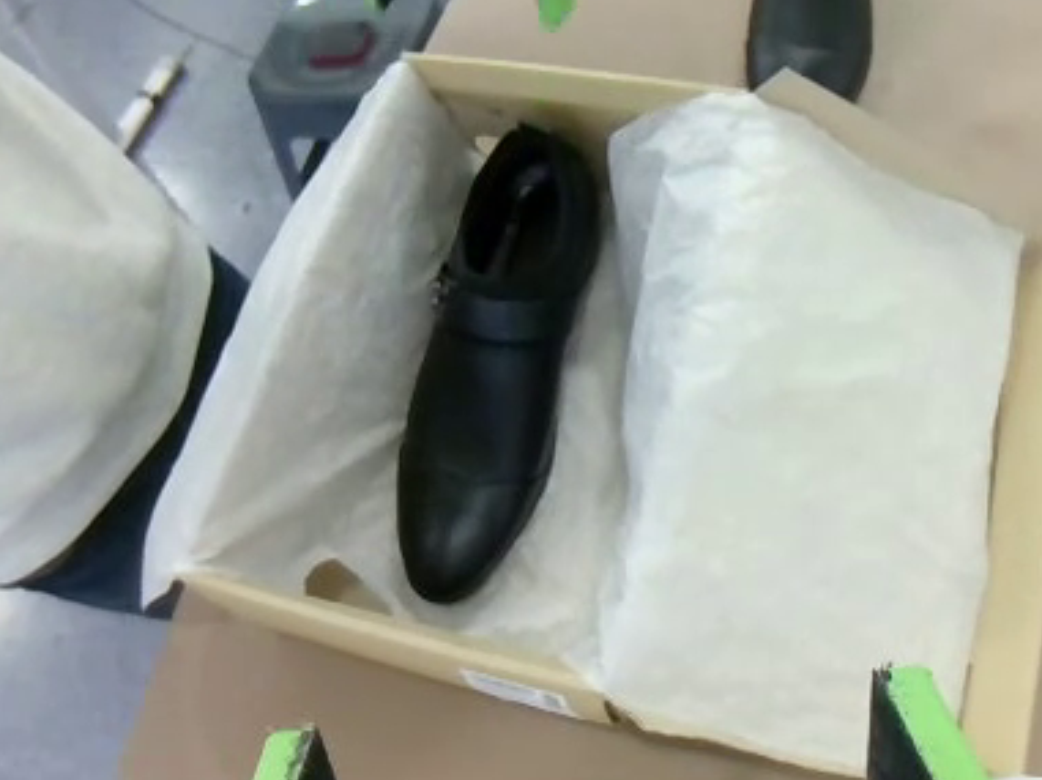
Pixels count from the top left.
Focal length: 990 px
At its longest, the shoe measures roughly 10.8 inches.
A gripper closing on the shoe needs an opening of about 2.9 inches.
